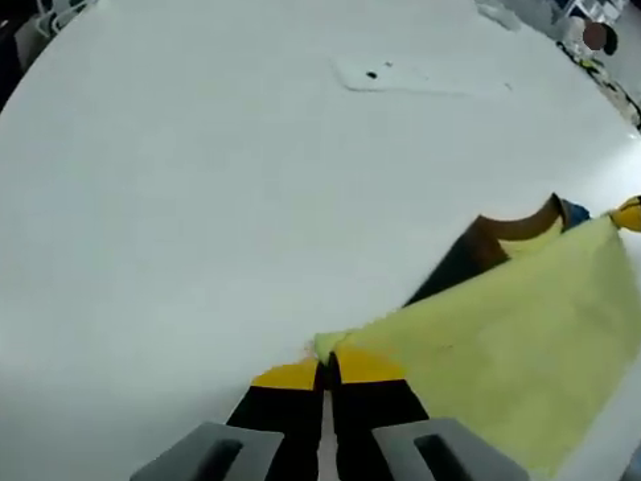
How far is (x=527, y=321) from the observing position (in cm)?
13.3

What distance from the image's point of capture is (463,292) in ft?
0.46

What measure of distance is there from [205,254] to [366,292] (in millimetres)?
85

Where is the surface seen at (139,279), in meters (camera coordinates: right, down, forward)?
(-0.096, 0.022, 0.125)

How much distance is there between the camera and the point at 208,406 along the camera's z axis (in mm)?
108

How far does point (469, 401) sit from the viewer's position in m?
0.11

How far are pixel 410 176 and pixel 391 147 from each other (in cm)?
2.6

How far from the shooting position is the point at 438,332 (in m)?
0.13

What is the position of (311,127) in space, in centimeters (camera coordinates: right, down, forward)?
(-0.7, -7.7, 18.0)

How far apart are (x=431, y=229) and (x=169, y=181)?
162 millimetres

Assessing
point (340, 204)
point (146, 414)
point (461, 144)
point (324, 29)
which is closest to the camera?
point (146, 414)

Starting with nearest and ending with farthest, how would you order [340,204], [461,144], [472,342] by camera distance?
[472,342] → [340,204] → [461,144]

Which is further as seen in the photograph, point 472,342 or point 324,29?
point 324,29

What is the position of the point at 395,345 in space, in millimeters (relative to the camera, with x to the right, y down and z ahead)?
(35, 50, 123)

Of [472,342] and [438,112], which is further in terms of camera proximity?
[438,112]

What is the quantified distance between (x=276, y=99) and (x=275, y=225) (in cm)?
10.3

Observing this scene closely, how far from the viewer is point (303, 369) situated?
99 mm

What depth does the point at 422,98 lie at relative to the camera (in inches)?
8.48

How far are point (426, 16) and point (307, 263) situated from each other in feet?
1.53

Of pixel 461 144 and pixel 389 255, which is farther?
pixel 461 144

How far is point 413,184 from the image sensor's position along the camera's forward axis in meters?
0.17

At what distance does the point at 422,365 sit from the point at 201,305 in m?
0.11

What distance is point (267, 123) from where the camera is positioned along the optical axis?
17.7 centimetres
